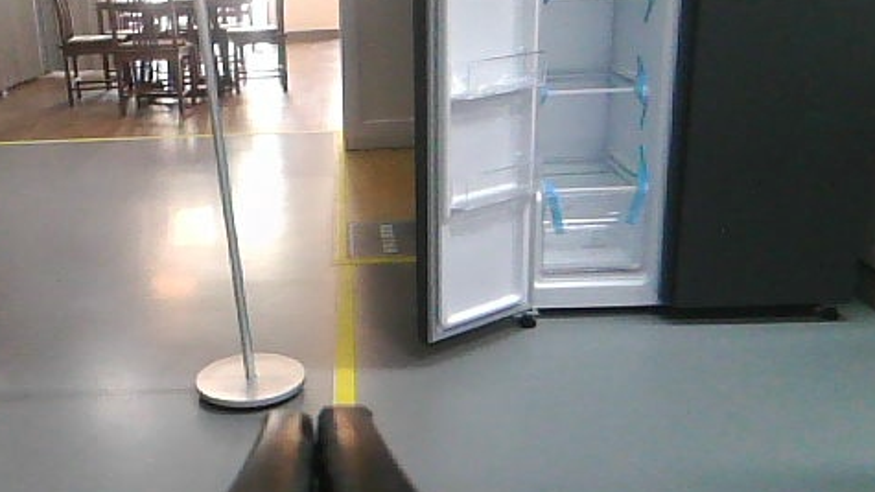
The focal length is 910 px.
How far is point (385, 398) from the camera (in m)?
2.147
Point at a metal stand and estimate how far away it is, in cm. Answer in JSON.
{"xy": [253, 378], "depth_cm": 221.8}
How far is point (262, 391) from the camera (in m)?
2.156
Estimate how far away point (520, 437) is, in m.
1.941
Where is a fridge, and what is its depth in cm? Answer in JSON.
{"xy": [584, 15], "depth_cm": 278.2}
